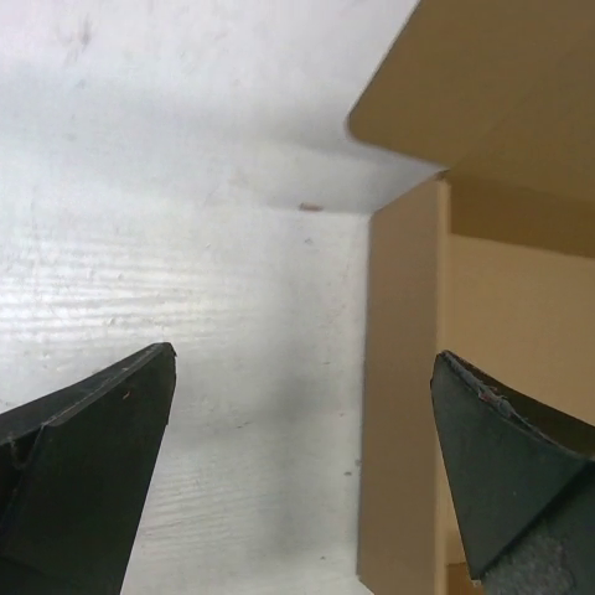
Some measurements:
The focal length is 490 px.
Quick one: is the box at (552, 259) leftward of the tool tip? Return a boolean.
False
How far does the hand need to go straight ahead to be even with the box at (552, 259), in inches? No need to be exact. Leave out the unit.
5
